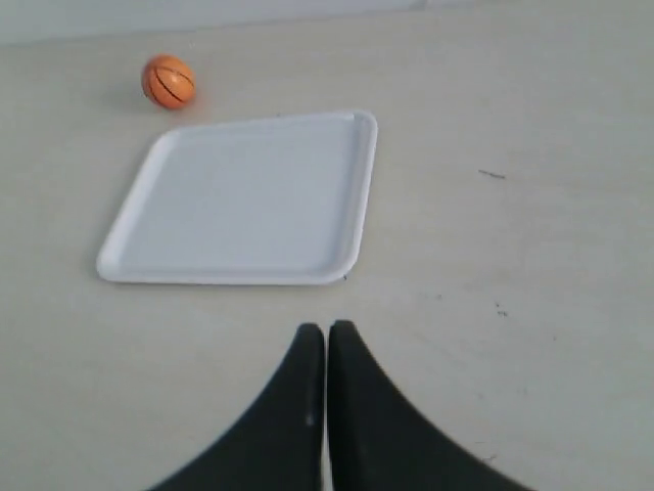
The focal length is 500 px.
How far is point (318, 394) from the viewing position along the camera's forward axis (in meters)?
0.094

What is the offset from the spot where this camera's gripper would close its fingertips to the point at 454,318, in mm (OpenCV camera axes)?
(92, 35, 238)

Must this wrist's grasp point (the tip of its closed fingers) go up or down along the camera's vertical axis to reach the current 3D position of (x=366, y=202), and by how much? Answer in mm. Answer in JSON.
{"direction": "up", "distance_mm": 52}

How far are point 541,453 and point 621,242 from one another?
0.514ft

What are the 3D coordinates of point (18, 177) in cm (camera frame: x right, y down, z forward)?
(-38.0, -5.9, 63.0)

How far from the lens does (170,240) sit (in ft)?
1.591

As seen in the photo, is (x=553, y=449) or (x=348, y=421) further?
(x=553, y=449)

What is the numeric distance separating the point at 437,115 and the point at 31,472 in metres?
0.449

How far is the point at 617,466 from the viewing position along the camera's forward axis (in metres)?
0.282

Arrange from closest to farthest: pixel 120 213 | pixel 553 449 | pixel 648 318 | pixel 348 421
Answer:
1. pixel 348 421
2. pixel 553 449
3. pixel 648 318
4. pixel 120 213

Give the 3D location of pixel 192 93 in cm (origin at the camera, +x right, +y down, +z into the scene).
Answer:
(-15.4, -15.2, 58.7)

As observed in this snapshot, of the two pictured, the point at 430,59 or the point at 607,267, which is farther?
the point at 430,59

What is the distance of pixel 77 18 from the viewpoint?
789 mm

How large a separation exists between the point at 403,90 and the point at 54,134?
461 millimetres

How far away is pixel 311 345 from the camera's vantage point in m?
0.102

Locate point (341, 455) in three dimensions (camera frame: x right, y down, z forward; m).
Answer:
(0.003, 0.037, 0.081)

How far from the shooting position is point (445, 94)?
491 millimetres

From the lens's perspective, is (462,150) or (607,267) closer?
(607,267)

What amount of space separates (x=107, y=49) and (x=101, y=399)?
561 millimetres

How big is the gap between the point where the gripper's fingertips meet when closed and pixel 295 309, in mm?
284

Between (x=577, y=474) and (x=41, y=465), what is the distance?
1.218 feet

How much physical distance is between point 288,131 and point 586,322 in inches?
12.87

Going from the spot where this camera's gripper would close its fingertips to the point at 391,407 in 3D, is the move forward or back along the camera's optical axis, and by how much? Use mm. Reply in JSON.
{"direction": "back", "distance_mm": 40}

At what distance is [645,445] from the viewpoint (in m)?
0.283

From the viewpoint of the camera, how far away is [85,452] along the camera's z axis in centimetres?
37.9

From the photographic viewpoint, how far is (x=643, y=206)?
0.366 metres

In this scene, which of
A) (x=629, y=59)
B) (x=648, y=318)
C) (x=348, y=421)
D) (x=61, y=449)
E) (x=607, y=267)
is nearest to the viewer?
(x=348, y=421)
